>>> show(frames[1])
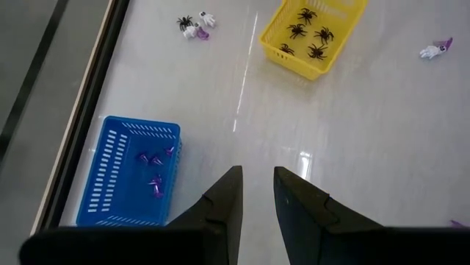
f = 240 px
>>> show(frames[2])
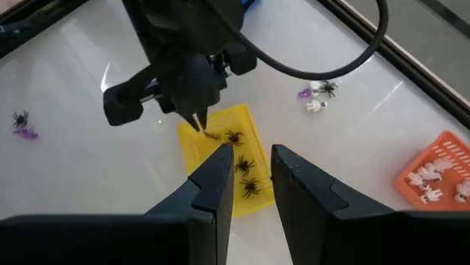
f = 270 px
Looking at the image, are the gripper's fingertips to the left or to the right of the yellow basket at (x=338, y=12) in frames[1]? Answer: left
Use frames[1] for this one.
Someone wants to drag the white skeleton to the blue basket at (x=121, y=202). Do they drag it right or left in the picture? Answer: left
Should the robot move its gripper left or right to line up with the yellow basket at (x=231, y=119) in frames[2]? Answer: left
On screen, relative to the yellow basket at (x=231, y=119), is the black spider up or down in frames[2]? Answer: down
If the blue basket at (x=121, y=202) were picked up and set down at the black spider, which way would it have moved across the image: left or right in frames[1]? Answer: right
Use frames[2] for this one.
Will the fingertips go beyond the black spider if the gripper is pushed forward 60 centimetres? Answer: yes
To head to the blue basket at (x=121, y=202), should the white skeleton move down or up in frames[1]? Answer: down
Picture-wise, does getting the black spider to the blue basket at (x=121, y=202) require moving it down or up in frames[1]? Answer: down
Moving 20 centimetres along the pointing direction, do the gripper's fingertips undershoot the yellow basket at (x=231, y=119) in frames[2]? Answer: yes
